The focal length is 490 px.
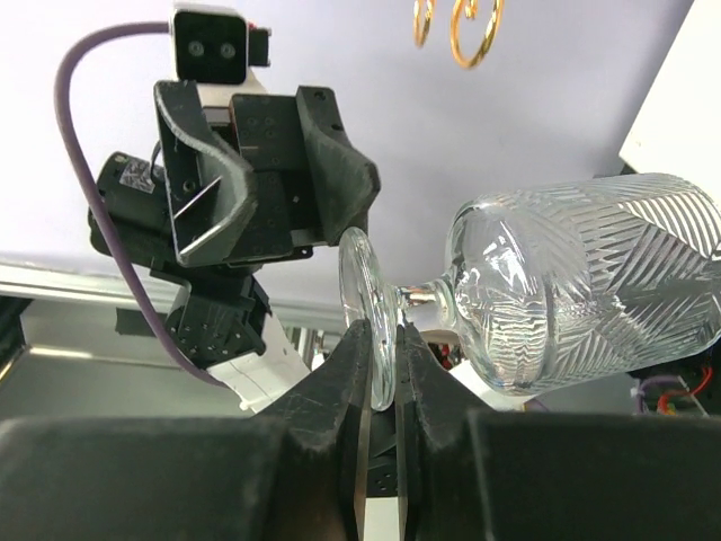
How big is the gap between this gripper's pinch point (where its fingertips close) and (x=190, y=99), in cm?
17.8

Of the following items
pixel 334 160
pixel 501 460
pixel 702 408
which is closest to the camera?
pixel 501 460

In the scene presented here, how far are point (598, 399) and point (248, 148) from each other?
530 mm

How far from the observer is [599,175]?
0.667 meters

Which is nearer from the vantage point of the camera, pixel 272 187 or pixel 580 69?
pixel 272 187

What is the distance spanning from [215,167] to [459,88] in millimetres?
454

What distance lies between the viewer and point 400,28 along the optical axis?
1.840ft

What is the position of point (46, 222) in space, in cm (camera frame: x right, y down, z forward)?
(-44.0, -6.8, 71.3)

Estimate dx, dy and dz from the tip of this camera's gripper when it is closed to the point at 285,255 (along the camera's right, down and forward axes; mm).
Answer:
(-48, -26, 122)

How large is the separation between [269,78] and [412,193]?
0.784 feet

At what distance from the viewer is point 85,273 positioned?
0.763m

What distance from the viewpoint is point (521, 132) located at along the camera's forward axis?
632mm

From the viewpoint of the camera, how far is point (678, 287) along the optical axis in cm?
13.4

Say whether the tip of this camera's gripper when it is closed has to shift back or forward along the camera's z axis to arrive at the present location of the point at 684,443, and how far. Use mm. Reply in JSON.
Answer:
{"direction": "back", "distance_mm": 118}

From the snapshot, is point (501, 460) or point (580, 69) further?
point (580, 69)

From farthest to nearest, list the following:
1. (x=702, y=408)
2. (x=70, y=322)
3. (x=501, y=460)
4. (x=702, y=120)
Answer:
(x=70, y=322)
(x=702, y=120)
(x=702, y=408)
(x=501, y=460)

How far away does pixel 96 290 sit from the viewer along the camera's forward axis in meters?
0.752

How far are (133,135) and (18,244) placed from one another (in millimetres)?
274

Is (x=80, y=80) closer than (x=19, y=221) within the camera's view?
Yes

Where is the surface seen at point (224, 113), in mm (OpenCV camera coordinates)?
(-77, -90, 284)

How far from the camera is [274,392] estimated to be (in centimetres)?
44.1

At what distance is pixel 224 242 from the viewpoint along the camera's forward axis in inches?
9.15

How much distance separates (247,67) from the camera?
30.6 centimetres

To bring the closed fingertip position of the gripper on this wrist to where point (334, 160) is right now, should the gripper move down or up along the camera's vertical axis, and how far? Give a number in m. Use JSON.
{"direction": "up", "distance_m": 0.073}

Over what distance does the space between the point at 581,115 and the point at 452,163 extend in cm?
17.8

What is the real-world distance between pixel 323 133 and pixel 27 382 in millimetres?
2300

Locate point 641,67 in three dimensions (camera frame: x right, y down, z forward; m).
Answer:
(0.350, -0.254, 0.581)
